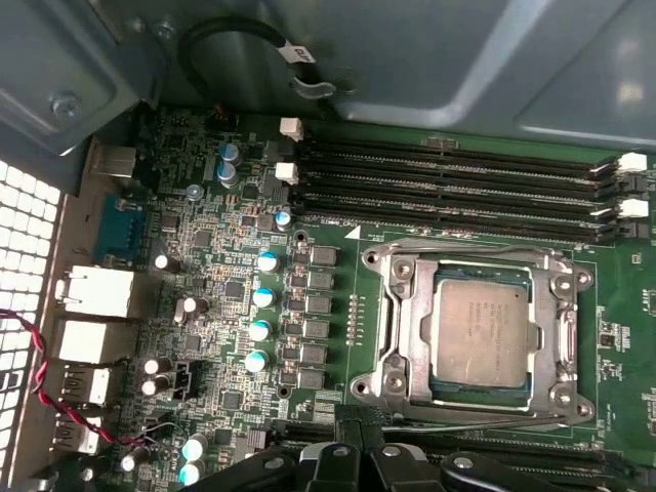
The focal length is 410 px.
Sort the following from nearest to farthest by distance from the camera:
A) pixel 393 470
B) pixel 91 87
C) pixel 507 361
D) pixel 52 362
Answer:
1. pixel 393 470
2. pixel 91 87
3. pixel 52 362
4. pixel 507 361

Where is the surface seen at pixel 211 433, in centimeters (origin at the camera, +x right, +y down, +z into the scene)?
(-4.8, 7.5, 16.6)

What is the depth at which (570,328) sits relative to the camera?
0.556 feet

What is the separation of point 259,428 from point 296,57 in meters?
0.140

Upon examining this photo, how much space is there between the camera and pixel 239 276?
0.581 feet

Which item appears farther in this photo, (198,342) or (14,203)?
(198,342)

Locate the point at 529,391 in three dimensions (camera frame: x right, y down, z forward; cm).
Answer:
(8.3, 5.7, 16.5)

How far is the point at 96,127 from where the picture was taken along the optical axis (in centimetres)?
13.5

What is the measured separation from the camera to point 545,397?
0.164 meters

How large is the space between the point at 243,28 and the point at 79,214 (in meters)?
0.092

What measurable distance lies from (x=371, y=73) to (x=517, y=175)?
8.2cm

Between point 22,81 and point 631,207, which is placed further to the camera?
point 631,207

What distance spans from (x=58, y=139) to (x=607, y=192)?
21.4cm

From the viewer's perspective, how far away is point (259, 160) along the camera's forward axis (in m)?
0.186

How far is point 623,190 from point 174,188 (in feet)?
0.642

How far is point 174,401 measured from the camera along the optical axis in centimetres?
16.8

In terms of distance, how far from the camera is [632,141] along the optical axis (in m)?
0.183

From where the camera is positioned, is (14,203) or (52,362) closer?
(14,203)

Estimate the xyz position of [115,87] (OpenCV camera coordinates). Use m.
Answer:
(-0.067, -0.052, 0.127)

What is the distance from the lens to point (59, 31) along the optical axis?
0.330ft

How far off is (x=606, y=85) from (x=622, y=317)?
3.89 inches

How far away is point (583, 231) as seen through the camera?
0.179m

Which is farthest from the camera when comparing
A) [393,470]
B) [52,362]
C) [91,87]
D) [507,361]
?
[507,361]
